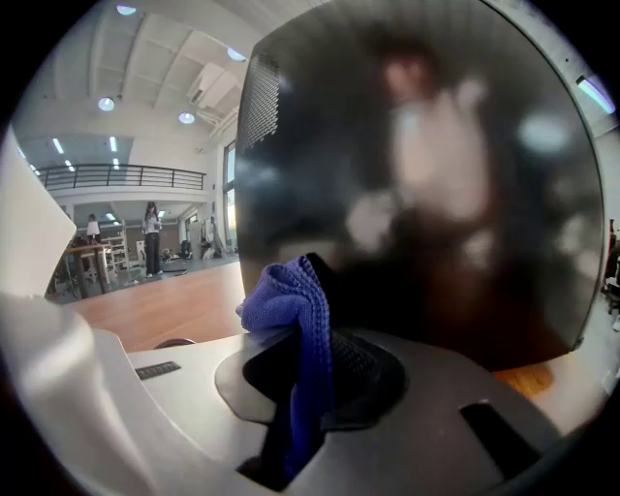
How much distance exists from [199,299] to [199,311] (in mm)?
72

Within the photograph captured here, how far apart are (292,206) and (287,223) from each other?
0.54 inches

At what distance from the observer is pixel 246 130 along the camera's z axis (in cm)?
12.7

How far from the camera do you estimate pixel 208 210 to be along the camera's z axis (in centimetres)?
527.7

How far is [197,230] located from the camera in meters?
5.315

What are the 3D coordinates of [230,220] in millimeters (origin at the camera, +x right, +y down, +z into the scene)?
(-3232, -1145, 5110)

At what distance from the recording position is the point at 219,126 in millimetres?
3792

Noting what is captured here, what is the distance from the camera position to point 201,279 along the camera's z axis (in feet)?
1.585

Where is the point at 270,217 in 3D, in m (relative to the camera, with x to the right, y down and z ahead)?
(-0.038, -0.029, 0.123)

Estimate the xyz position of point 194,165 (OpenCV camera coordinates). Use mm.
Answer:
(-5050, -3582, 4614)

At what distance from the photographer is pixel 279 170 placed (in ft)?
0.363

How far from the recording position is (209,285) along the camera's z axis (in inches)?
16.98

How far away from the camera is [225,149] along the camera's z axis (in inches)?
194.36

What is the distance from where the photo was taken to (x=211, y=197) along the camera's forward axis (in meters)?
5.107

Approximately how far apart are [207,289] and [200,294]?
0.126ft
